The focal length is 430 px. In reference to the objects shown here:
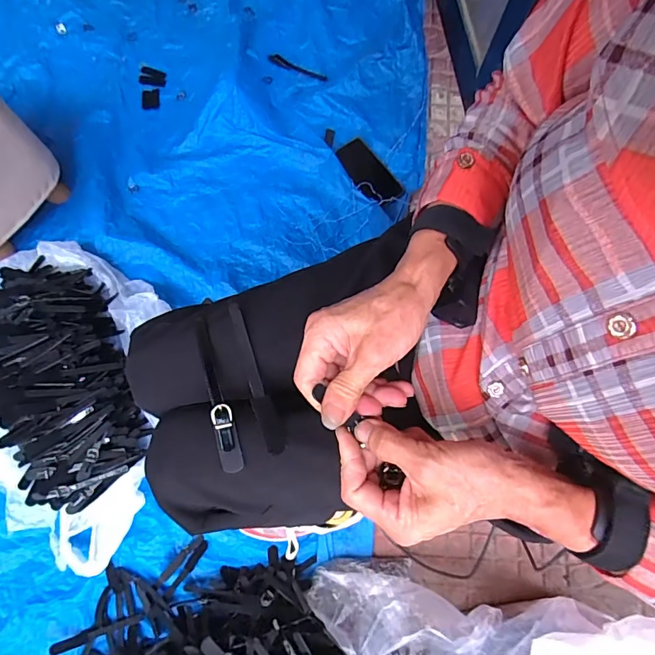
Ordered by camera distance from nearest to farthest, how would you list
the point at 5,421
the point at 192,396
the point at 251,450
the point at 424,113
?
the point at 251,450 → the point at 192,396 → the point at 5,421 → the point at 424,113

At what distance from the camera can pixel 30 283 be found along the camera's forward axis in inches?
29.49

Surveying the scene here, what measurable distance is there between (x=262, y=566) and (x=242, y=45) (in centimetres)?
105.7

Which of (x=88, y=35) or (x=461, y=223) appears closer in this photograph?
(x=461, y=223)

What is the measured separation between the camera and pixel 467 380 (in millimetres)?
347

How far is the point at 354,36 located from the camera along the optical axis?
0.99 m

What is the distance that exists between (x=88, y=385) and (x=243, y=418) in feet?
1.50

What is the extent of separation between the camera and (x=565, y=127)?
22.1 cm

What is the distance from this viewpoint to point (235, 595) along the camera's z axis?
2.297 feet

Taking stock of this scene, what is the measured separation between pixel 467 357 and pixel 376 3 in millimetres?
1025

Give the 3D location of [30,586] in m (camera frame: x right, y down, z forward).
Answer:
(-0.503, 0.438, 0.730)

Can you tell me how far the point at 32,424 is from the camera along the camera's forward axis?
2.196 feet

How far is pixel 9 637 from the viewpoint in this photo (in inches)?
27.85

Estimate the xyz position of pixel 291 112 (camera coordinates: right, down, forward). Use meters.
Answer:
(-0.078, -0.463, 0.927)

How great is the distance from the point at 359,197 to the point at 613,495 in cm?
70.6

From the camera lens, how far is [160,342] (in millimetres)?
406

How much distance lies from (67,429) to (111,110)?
68.5 centimetres

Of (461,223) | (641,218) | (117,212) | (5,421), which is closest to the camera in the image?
(641,218)

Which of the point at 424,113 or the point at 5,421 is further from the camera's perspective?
the point at 424,113

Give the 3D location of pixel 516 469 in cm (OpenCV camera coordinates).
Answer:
(11.6, 8.7, 26.4)

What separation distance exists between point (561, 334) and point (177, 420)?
32.6 cm

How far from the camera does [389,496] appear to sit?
27.0 centimetres

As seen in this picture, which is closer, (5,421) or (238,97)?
(5,421)
